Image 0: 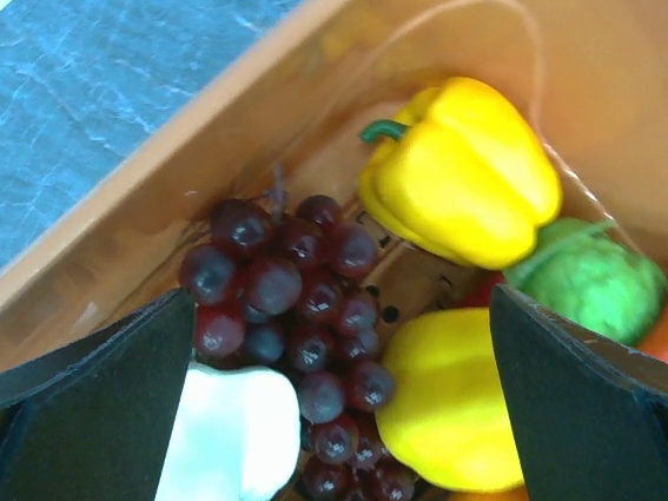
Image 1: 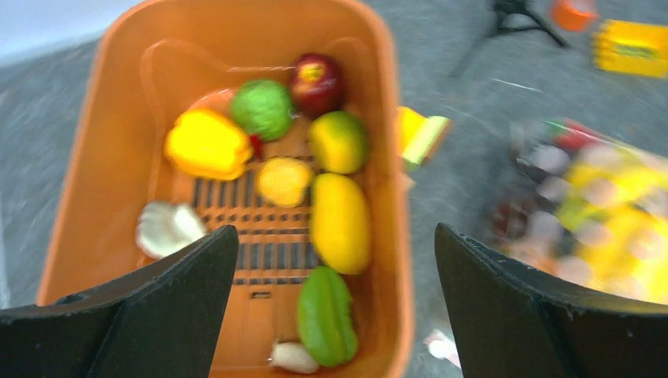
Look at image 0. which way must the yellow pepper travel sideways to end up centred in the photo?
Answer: left
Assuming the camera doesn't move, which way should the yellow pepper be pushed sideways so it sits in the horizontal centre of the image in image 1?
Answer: right
